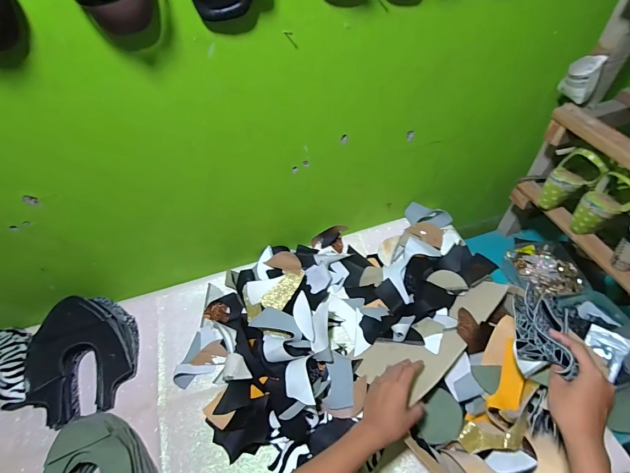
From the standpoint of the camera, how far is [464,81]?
648 millimetres

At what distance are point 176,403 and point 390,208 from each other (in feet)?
2.184

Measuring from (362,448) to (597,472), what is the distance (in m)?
0.252

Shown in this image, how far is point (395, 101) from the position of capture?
0.637 metres

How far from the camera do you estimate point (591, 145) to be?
64.2 cm

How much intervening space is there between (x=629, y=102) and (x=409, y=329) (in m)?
0.673

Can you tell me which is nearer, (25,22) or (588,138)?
(25,22)

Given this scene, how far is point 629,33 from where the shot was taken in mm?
596

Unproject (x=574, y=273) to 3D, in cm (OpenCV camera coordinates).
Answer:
(67.2, 9.6, 85.4)

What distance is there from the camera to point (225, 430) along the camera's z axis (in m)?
0.614

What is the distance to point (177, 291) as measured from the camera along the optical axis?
83.0cm

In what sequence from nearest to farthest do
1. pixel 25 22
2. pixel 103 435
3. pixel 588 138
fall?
pixel 25 22 → pixel 103 435 → pixel 588 138

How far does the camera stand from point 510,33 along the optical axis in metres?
0.592

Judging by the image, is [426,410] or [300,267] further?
[300,267]

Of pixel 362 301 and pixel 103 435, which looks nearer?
pixel 103 435

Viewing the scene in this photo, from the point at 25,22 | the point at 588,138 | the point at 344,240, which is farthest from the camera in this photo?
the point at 344,240

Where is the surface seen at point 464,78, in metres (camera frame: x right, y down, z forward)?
(0.290, -0.307, 0.642)

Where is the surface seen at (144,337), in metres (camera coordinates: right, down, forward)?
(-0.392, 0.232, 0.760)

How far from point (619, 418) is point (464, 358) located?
16.80 inches

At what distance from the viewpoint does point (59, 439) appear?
0.578m

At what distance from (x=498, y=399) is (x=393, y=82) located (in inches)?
22.40

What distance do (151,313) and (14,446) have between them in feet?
1.086

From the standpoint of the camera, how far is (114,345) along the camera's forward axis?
27.25 inches
